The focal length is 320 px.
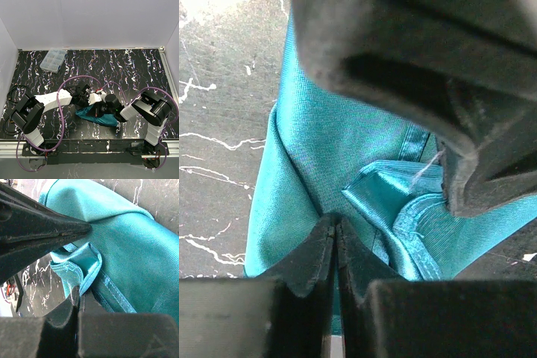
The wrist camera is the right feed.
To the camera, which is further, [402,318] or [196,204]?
[196,204]

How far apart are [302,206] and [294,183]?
0.035 ft

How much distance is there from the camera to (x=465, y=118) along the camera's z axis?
0.05m

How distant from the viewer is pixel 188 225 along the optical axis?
164mm

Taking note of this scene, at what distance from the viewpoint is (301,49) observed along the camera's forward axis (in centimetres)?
3.1

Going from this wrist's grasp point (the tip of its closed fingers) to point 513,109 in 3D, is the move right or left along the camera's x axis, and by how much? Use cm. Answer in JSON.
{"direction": "right", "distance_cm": 3.6}

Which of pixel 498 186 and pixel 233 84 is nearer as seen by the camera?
pixel 498 186

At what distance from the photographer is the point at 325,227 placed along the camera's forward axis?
0.404ft

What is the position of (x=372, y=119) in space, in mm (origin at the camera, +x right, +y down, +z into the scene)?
(6, -24, 129)

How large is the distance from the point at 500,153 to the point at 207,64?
0.374 ft

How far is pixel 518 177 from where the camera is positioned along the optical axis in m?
0.10

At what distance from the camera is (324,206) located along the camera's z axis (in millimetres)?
143

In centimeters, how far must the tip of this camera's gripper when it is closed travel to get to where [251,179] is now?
4.4

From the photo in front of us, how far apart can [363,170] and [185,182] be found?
0.09 meters

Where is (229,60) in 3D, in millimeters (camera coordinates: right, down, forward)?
(-52, -48, 126)

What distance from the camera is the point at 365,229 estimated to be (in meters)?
0.14

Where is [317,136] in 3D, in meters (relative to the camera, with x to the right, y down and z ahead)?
(-0.016, -0.017, 0.128)

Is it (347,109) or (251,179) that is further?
(251,179)

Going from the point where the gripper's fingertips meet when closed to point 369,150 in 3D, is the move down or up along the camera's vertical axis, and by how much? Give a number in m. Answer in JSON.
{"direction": "up", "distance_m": 0.031}

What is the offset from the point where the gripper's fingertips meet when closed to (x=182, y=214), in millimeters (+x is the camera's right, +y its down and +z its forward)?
(-81, -1, 13)

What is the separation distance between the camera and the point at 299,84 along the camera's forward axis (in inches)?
4.71

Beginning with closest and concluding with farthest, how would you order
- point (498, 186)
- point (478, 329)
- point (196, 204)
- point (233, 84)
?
1. point (478, 329)
2. point (498, 186)
3. point (233, 84)
4. point (196, 204)

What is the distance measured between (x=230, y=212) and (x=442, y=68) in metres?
0.15

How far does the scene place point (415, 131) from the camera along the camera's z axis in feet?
0.43

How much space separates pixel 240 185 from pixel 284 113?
0.05 meters

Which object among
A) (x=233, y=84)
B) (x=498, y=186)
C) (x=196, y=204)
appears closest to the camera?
(x=498, y=186)

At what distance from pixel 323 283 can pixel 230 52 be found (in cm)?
9.9
